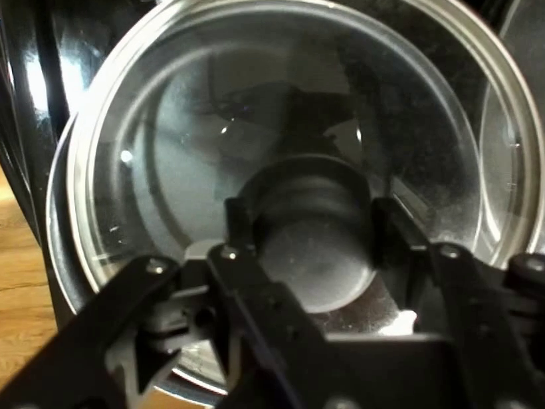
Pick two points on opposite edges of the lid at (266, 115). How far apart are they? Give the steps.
Real span ≈ 18.5 cm
Opposite edges: (73, 127), (529, 100)
Apparent span = √((529 - 73)² + (127 - 100)²) = 457 px
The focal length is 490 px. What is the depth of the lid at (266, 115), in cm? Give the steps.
Depth = focal length · real span / apparent span = 490 · 18.5 / 457 = 19.8 cm
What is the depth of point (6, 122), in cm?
35.5
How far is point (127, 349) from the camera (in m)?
0.096
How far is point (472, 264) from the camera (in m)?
0.122
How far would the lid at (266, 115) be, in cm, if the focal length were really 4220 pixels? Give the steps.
Depth = focal length · real span / apparent span = 4220 · 18.5 / 457 = 170.8 cm
